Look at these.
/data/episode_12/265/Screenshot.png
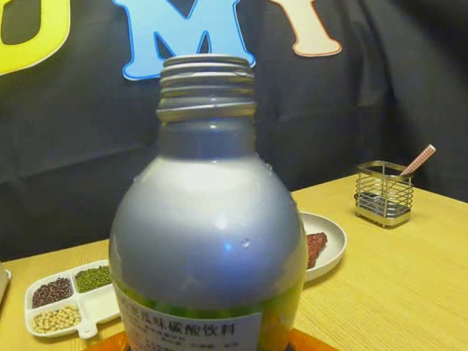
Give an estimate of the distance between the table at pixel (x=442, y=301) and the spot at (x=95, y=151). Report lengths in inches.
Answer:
About 24.4 in
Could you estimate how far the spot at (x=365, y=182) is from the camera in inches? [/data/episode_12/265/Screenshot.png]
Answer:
About 20.8 in
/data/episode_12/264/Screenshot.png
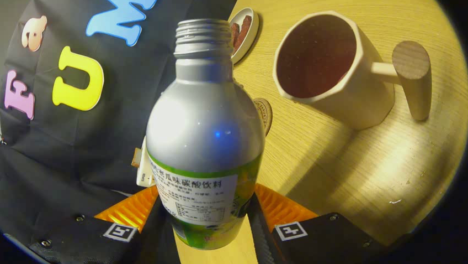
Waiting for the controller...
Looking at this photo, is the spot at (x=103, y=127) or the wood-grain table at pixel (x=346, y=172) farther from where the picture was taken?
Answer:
The spot at (x=103, y=127)
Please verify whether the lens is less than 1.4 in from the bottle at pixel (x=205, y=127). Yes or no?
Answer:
No
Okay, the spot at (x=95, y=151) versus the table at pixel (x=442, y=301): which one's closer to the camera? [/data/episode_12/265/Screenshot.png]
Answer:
The table at pixel (x=442, y=301)
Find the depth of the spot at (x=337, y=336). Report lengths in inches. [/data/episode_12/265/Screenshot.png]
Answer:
About 8.8 in
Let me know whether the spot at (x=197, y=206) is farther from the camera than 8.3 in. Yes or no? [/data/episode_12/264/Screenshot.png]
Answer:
No
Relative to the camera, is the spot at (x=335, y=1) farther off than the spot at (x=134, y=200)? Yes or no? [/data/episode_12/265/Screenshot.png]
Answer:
Yes
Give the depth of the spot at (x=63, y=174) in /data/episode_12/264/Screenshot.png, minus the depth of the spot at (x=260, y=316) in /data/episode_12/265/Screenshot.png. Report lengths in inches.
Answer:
21.5 in
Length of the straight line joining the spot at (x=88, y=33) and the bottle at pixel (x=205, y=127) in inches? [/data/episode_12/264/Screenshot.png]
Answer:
About 33.0 in
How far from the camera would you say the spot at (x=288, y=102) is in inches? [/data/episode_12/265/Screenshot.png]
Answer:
About 29.6 in
